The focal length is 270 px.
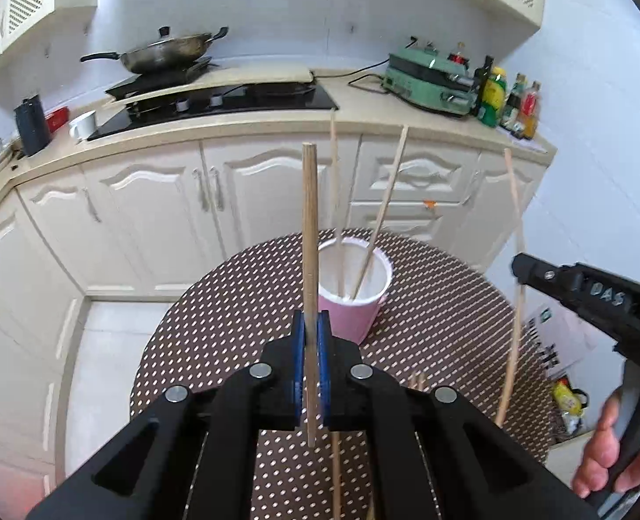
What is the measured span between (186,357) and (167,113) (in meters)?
0.656

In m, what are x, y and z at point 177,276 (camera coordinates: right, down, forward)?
(-0.533, 0.065, 0.917)

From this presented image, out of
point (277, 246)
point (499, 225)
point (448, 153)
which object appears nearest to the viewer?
point (277, 246)

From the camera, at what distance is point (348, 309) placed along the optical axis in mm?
230

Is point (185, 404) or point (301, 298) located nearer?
point (185, 404)

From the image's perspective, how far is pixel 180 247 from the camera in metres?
0.812

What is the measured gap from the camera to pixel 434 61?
610mm

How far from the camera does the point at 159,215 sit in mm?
701

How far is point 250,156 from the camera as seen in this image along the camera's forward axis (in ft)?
2.024

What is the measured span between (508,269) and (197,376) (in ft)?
4.159

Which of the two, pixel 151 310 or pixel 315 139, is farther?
pixel 151 310

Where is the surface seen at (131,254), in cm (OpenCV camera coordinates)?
(-66.3, -1.6, 79.1)

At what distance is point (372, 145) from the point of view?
2.108ft

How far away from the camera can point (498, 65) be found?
0.815 meters

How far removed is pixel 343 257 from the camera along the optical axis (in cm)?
27.8

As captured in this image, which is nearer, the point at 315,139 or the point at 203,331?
the point at 203,331

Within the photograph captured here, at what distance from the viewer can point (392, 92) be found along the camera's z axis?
815 mm

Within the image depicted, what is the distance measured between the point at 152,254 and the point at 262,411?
0.938 metres

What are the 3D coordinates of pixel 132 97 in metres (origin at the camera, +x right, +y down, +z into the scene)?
(-0.519, -0.448, 0.517)

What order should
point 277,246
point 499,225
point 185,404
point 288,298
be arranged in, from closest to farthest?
1. point 185,404
2. point 288,298
3. point 277,246
4. point 499,225

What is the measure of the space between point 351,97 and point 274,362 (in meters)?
0.834

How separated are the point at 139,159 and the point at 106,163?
0.112m

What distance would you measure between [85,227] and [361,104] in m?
0.974
